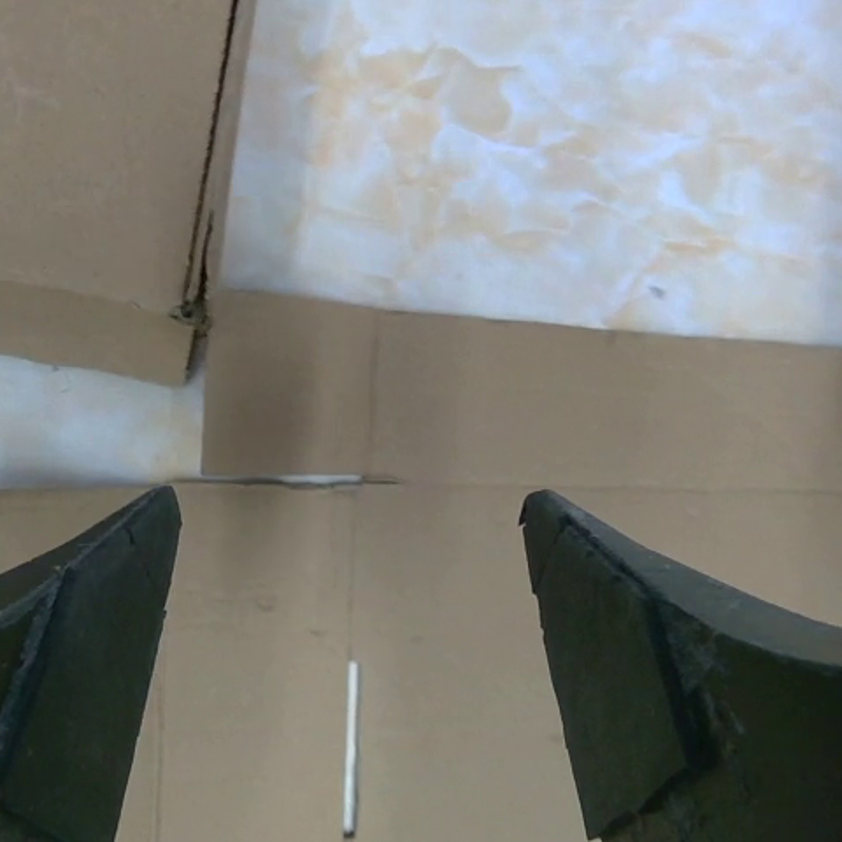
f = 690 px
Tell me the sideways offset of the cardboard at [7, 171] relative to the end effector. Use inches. My estimate is 3.1 in left.
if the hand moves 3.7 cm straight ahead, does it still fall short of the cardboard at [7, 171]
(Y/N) Y
